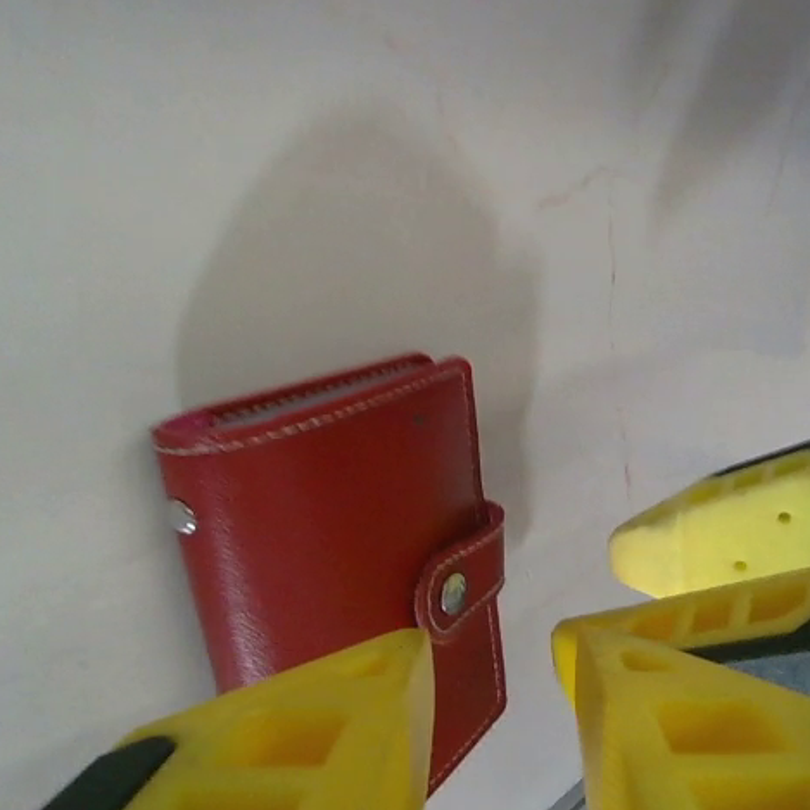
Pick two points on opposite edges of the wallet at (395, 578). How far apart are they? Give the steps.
Real size: about 7.5 cm
Endpoints: (201, 622), (503, 554)
Size in pixels = sqrt((503 - 201)^2 + (622 - 554)^2) = 310 px
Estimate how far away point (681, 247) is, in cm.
25.8
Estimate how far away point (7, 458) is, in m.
0.114
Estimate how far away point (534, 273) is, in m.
0.201
